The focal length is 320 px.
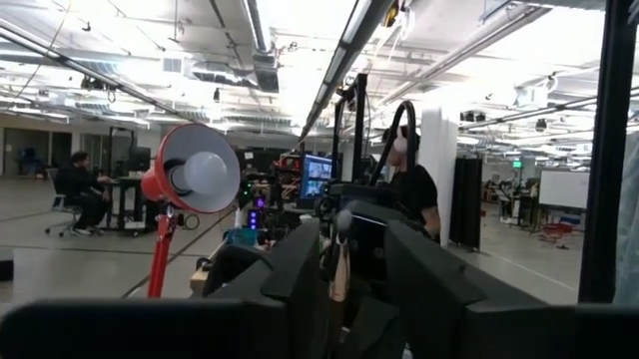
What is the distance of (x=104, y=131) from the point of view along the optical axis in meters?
5.196

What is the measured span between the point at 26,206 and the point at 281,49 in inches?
179.22

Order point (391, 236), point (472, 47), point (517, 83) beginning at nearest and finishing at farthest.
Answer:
point (391, 236) → point (472, 47) → point (517, 83)

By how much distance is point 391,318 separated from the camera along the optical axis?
182 millimetres

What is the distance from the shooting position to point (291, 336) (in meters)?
0.070

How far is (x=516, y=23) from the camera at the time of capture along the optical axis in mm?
2946

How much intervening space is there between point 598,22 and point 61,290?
18.321ft

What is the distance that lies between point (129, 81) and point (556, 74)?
19.937 feet

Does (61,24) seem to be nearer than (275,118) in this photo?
Yes

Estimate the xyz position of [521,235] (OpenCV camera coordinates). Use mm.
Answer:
(3604, 966, 5775)

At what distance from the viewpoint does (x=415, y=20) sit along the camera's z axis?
344.4 centimetres

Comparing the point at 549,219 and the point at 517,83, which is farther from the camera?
the point at 549,219

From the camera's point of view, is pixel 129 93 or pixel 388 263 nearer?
pixel 388 263

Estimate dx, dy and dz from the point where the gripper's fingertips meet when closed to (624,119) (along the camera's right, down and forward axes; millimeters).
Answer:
(463, -118, 390)

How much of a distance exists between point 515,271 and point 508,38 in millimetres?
2836

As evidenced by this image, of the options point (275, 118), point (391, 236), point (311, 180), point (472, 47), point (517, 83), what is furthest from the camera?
point (275, 118)

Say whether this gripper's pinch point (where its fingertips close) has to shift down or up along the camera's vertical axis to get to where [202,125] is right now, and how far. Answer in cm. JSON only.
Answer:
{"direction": "up", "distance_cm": 9.6}

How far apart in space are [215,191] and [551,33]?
160.51 inches

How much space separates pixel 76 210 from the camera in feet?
15.238

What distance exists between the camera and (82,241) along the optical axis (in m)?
4.332

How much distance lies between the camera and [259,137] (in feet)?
18.312

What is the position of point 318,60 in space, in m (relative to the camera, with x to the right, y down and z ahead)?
(-0.047, -1.615, 4.269)

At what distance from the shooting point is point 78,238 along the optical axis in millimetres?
4415

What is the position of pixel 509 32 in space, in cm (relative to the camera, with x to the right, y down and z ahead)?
(182.6, -145.6, 310.5)

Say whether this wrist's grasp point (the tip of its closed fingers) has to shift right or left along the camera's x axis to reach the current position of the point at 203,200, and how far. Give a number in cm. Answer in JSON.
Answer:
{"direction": "left", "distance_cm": 16.5}

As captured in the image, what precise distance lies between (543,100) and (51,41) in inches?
261.25

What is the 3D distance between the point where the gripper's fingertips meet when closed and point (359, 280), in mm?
126
